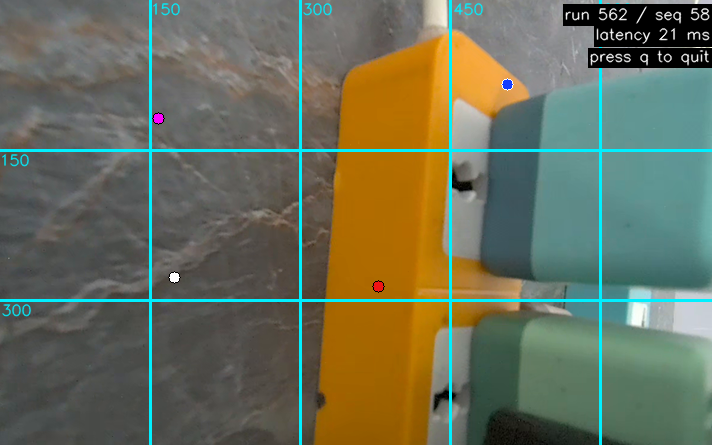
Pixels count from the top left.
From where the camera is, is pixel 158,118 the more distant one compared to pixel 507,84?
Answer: no
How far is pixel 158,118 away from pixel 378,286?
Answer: 5.6 cm
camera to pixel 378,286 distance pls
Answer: 9.4 cm
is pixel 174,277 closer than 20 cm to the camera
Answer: yes
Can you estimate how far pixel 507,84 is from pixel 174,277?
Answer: 9.3 cm
